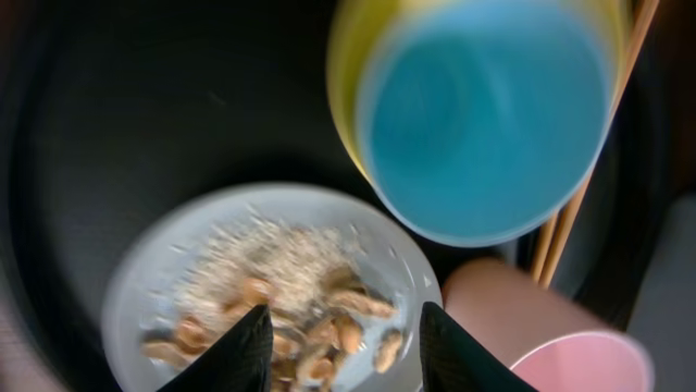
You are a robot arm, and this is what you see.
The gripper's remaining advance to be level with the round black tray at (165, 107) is 0.106 metres.
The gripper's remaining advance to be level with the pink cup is 0.030 metres.
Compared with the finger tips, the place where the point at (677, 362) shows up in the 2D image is lower.
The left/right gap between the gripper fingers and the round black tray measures 0.091 metres to the left.
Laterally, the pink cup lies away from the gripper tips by 0.081 metres to the right.
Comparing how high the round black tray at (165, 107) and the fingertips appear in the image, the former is higher.
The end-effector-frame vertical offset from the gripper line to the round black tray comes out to 0.035 metres up.
